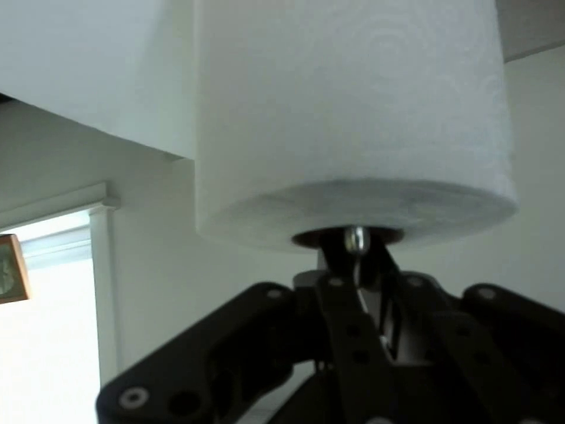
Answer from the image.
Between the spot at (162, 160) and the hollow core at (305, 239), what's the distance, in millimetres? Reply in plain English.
The spot at (162, 160) and the hollow core at (305, 239) are 667 mm apart.
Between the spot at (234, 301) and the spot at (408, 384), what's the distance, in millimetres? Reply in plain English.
The spot at (234, 301) and the spot at (408, 384) are 48 mm apart.
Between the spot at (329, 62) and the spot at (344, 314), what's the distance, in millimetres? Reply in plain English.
The spot at (329, 62) and the spot at (344, 314) are 62 mm apart.
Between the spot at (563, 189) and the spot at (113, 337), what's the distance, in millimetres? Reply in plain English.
The spot at (563, 189) and the spot at (113, 337) are 729 mm apart.
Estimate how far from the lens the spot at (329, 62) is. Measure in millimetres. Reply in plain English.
From where the picture was taken, the spot at (329, 62) is about 109 mm away.
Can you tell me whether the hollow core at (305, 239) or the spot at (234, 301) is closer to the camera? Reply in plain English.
Depth-wise, of the hollow core at (305, 239) and the spot at (234, 301), the nearer is the spot at (234, 301).
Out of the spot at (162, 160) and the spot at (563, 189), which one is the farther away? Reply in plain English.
Between the spot at (563, 189) and the spot at (162, 160), the one that lies farther from the camera is the spot at (162, 160).
